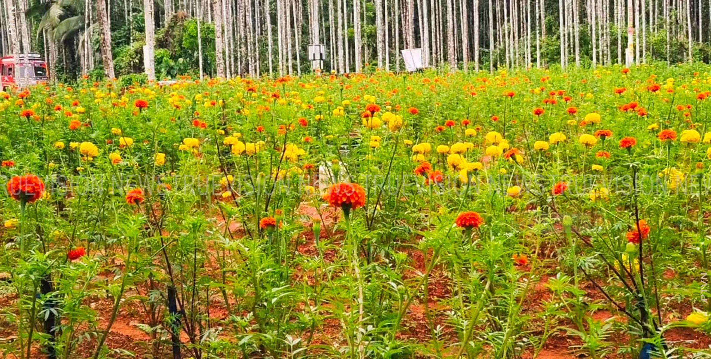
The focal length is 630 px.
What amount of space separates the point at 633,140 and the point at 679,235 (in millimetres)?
469

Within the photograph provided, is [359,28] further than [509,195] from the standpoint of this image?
Yes

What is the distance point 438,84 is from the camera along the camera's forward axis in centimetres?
840

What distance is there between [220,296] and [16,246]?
0.96 m

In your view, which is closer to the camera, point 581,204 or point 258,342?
point 258,342

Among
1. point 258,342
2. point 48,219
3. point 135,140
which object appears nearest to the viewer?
point 258,342

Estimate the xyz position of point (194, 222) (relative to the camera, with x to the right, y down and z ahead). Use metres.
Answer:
(-0.52, 0.14, 2.04)

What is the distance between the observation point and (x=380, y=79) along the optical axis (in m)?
10.4

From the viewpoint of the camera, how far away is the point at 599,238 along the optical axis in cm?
232

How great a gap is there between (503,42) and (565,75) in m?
28.7

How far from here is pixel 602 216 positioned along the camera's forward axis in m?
2.42

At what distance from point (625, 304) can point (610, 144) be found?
160 centimetres

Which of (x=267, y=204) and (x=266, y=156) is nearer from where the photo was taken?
(x=267, y=204)

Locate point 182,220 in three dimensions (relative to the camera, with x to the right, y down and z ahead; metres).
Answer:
(-0.71, 0.17, 2.58)

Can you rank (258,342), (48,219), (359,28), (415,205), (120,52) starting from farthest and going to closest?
(120,52), (359,28), (415,205), (48,219), (258,342)

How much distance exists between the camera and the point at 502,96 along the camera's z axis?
256 inches

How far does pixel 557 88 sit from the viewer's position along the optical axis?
292 inches

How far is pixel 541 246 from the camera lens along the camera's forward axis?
3.50 meters

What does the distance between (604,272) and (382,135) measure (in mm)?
1787

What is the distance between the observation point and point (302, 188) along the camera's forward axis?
3.34 m

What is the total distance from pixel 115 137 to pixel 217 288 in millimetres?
1902

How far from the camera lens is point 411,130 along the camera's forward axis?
486 centimetres

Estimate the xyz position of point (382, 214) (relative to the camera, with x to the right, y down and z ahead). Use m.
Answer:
(0.14, 0.18, 3.15)
